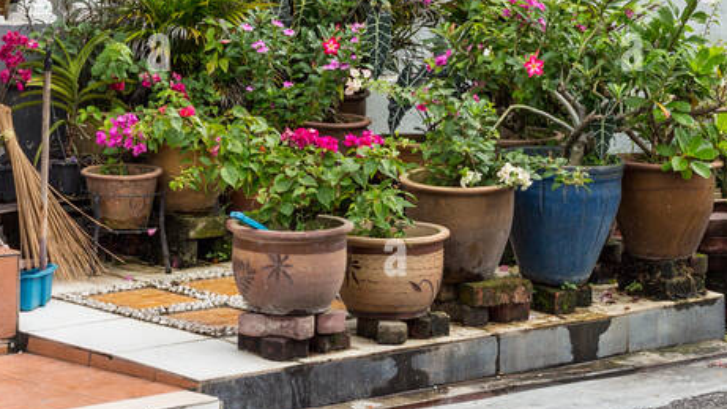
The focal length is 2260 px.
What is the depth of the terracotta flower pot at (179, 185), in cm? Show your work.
Endpoints: (157, 150), (214, 211)
Physical span: about 33.0 cm
Span in pixels = sqrt((214 - 157)^2 + (211 - 150)^2) = 83 px
Depth = focal length * physical span / span in pixels = 2260 * 33.0 / 83 = 898.6 cm
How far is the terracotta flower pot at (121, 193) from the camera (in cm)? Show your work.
Endpoints: (82, 173), (161, 172)
Physical span: about 31.3 cm
Span in pixels = sqrt((161 - 82)^2 + (173 - 172)^2) = 79 px
Depth = focal length * physical span / span in pixels = 2260 * 31.3 / 79 = 895.4 cm
